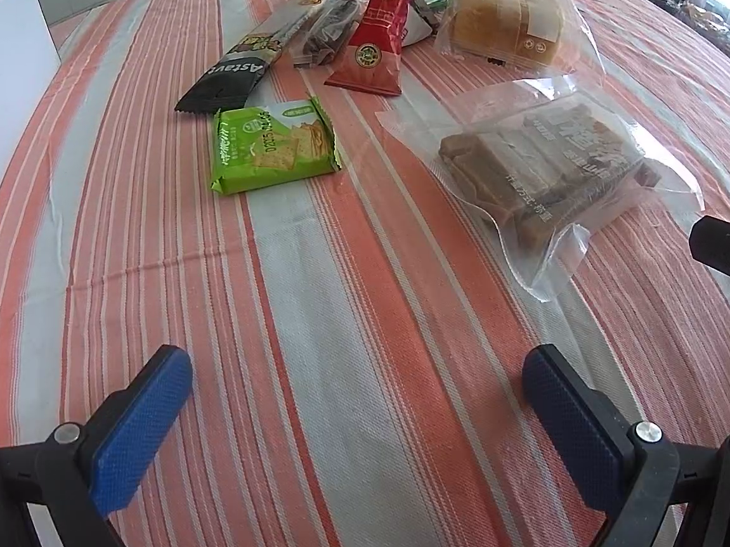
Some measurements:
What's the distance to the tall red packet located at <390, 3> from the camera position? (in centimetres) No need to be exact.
Somewhere near 19 cm.
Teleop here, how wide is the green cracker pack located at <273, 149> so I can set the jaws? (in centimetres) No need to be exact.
About 5 cm, judging by the image.
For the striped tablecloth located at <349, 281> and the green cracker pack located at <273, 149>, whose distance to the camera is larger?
That would be the green cracker pack.
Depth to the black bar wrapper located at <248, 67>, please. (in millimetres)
The depth is 198 mm.
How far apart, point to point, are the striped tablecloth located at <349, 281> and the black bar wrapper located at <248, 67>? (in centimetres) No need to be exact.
approx 14 cm
